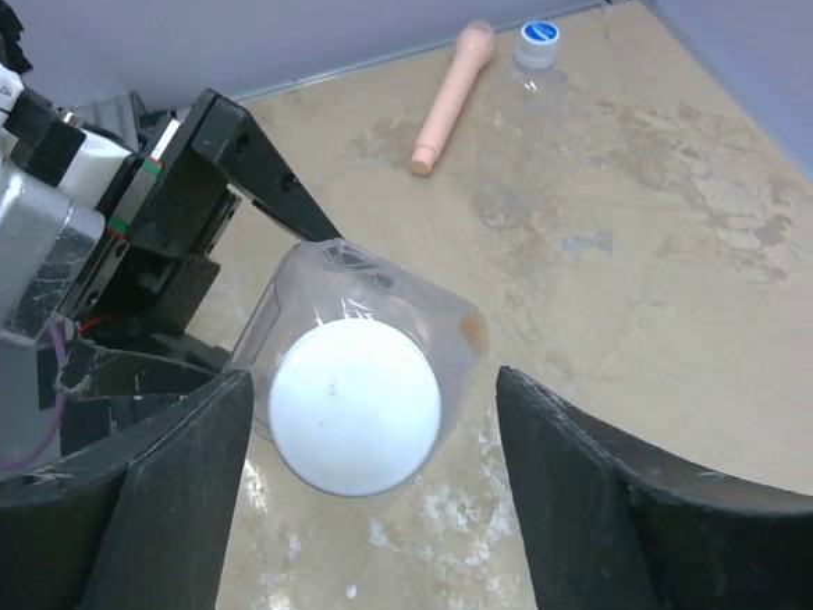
Query: Which direction should the white cap at column 352, row 405 be nudged, right or left, to bring it sideways toward the small bottle at column 535, row 59 in the picture? Return JSON.
Result: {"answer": "right"}
Query: Would the small bottle at column 535, row 59 have a bigger row number than the white cap at column 352, row 405 in an image array where row 0 is the top? Return JSON.
Result: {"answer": "no"}
Query: Should someone behind the camera, looking the same way, grab the small bottle at column 535, row 59 with their left or right hand if they want to reach across their body? Return JSON.
Result: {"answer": "left"}
Query: In a depth map where nearer surfaces are rendered brighter, which of the white cap at column 352, row 405 or the small bottle at column 535, row 59 would appear brighter? Return JSON.
Result: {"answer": "the white cap"}
